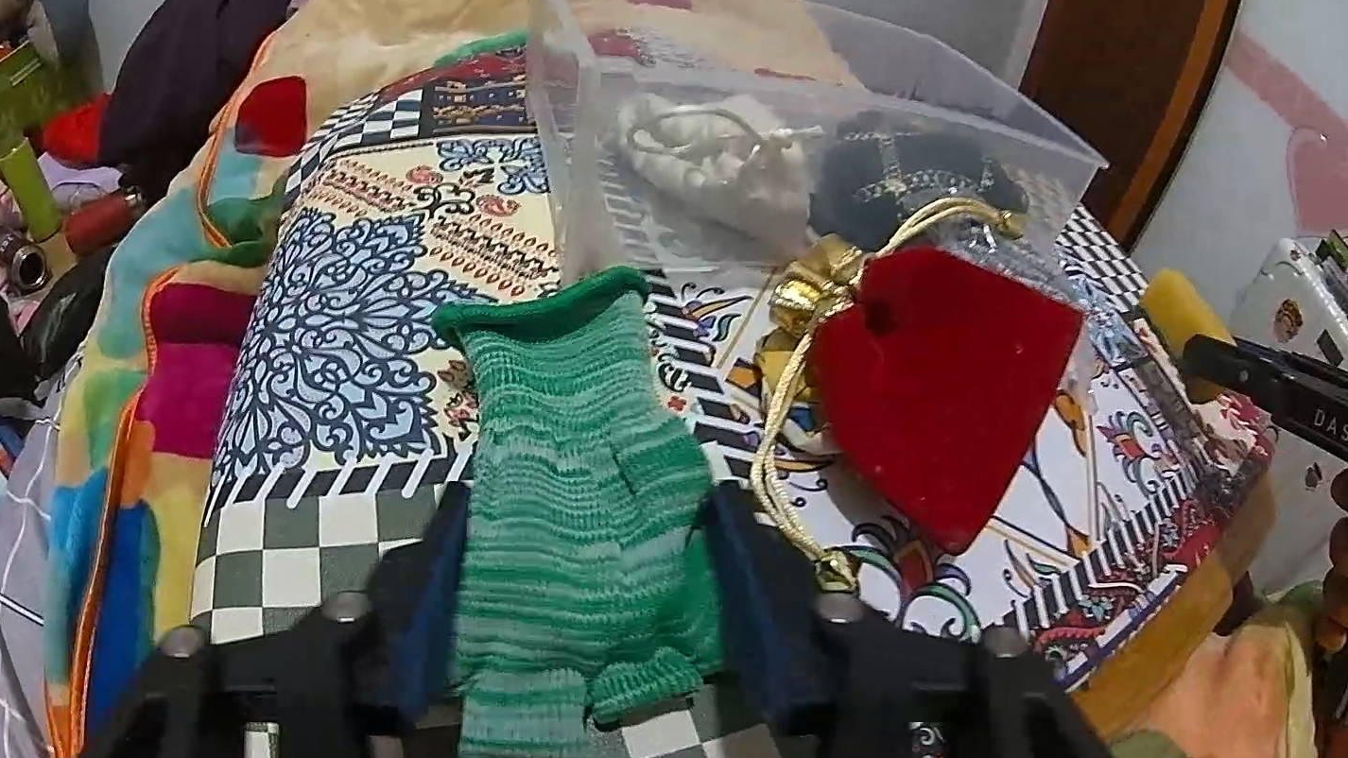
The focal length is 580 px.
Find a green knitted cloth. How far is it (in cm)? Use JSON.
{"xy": [586, 594], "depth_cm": 10.0}
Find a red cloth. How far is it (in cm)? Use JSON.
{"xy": [938, 376], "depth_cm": 12.9}
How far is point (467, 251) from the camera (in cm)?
20.0
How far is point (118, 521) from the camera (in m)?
0.24
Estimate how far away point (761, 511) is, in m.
0.14
